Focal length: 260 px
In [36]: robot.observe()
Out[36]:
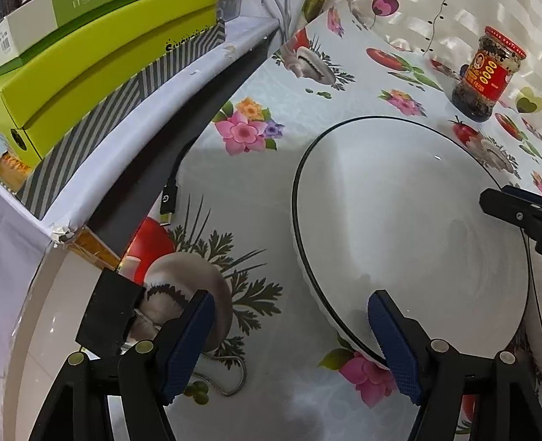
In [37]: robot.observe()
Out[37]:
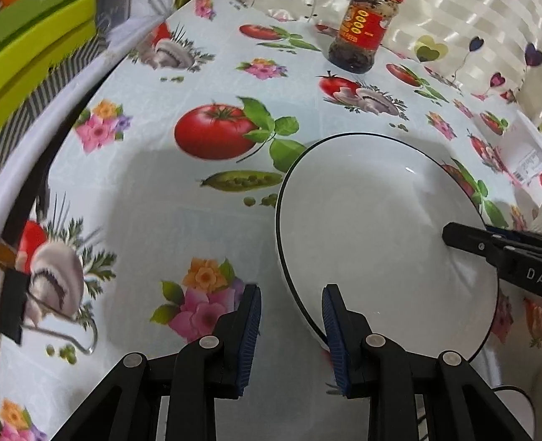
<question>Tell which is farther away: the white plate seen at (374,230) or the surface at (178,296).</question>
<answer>My answer is the white plate seen at (374,230).</answer>
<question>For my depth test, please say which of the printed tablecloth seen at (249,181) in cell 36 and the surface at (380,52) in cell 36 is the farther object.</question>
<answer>The surface at (380,52) in cell 36 lies farther out.</answer>
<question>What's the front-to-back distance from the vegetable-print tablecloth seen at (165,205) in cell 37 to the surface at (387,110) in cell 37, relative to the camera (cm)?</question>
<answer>Roughly 10.4 cm.</answer>
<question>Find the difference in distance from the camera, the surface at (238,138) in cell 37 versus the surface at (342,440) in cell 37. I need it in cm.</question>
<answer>The surface at (238,138) in cell 37 sits 9.1 cm further back.</answer>
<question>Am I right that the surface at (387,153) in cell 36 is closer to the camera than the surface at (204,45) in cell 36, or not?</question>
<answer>yep</answer>
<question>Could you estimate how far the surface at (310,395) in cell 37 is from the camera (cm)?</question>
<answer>The surface at (310,395) in cell 37 sits about 11.4 cm away.</answer>
